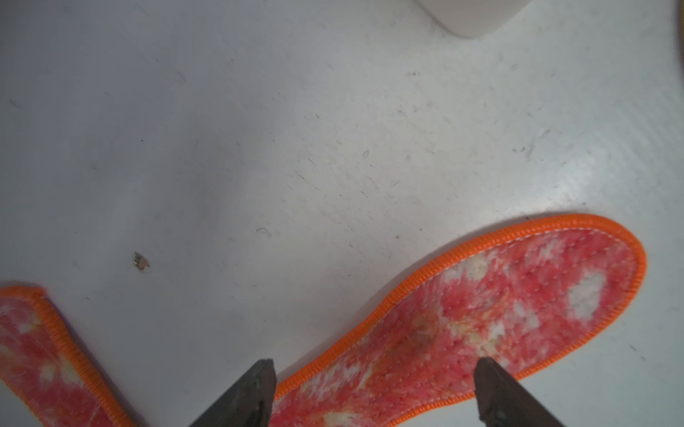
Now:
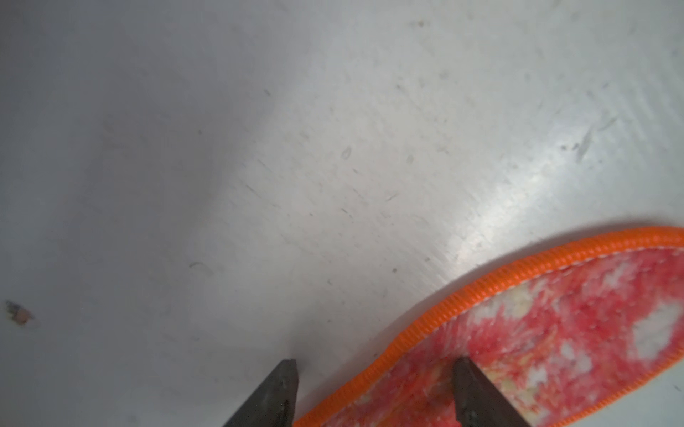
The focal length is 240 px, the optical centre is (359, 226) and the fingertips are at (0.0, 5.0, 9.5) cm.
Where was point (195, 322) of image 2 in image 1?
[255, 273]
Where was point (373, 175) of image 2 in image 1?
[383, 168]
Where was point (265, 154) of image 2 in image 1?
[312, 154]
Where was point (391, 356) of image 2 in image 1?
[385, 306]
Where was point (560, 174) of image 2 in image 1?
[513, 169]
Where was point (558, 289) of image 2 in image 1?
[505, 257]
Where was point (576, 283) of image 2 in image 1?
[519, 254]
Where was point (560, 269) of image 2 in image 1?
[507, 243]
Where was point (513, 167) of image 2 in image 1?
[479, 163]
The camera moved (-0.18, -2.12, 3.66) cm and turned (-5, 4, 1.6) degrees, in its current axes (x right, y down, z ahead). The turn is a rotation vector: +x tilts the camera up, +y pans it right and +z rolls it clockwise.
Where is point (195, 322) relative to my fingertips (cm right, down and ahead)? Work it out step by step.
Same point in image 1: (255, 273)
Lens distortion: small
Corrected for the turn = (255, 273) rotated by (5, -4, -1.6) degrees = (237, 256)
Parallax in y = 256 - 322 = -66 px
Pixels from centre = 256 - 226 = 30 px
Depth = (focal length * move down - pixels from centre * move ahead) / parallax = (240 * (-2.12) - 30 * 3.66) / (-66) = (-508.8 - 109.8) / (-66) = -618.6 / (-66) = 9.4 cm
Right of the camera ≈ -6.4 cm
Down from the camera ≈ 3.6 cm
From the fingertips = (right, down, depth) - fingertips = (-6.4, 3.6, 9.4) - (0.0, 5.0, 9.5) = (-6.4, -1.4, -0.1) cm
Is that point where the fingertips would close? no
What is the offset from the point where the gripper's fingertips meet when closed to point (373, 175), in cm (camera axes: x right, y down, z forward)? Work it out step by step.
Same point in image 1: (383, 168)
Lens distortion: small, but non-square pixels can throw off triangulation
Estimated depth ≈ 7.9 cm
Right of the camera = (x - centre x) * depth / focal length = (373 - 359) * 7.9 / 240 = 0.5 cm
Down from the camera = (y - centre y) * depth / focal length = (175 - 226) * 7.9 / 240 = -1.7 cm
From the fingertips = (right, down, depth) - fingertips = (0.5, -1.7, 7.9) - (0.0, 5.0, 9.5) = (0.5, -6.7, -1.6) cm
Is that point where the fingertips would close? no
